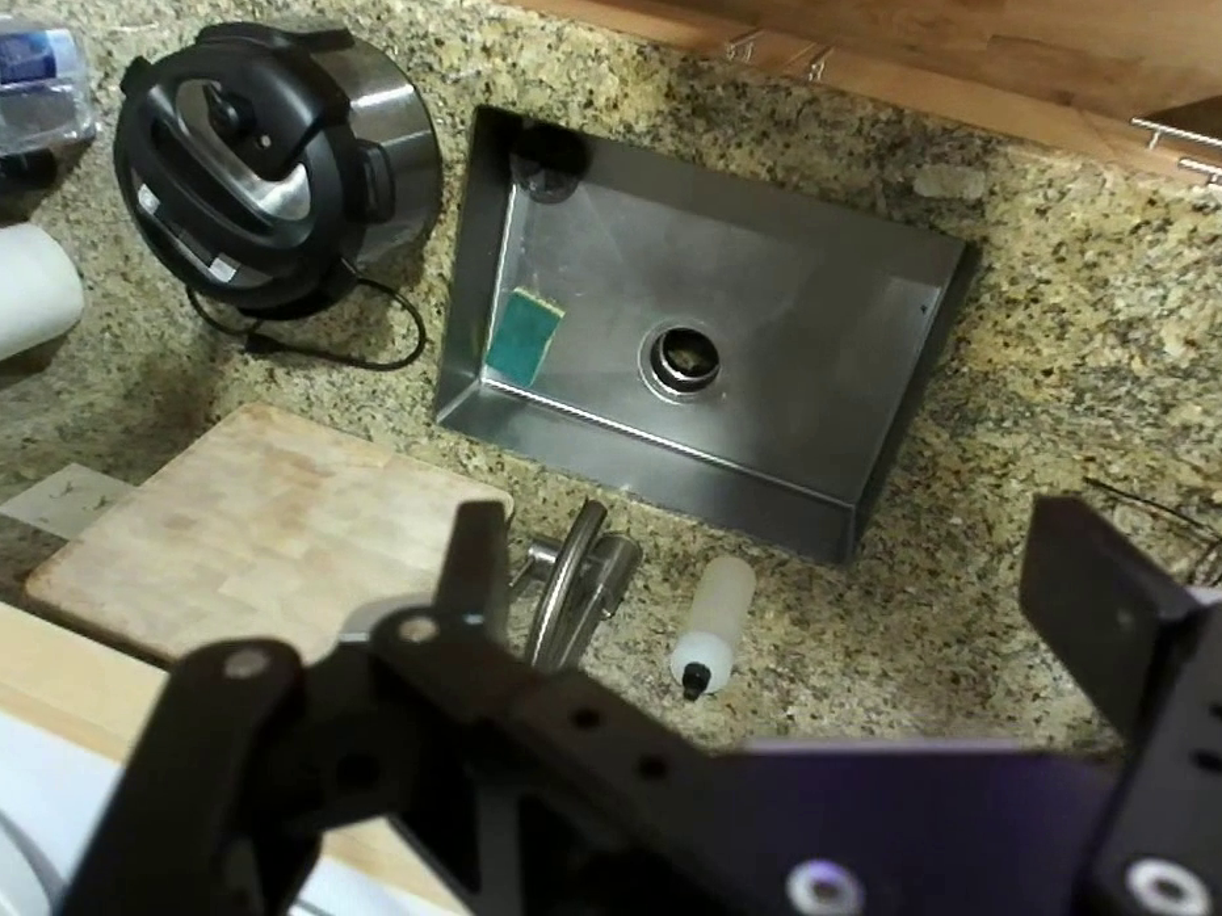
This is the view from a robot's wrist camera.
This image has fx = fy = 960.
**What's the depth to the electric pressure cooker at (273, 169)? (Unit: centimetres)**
79.0 centimetres.

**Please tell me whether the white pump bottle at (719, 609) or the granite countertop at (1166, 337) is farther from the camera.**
The white pump bottle.

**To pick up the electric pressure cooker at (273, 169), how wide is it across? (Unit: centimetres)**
28.7 centimetres.

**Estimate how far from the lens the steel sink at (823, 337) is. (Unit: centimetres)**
110.9 centimetres.

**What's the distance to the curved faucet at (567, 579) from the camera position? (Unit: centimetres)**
79.3 centimetres.

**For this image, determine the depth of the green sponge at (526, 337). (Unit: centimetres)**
122.0 centimetres.

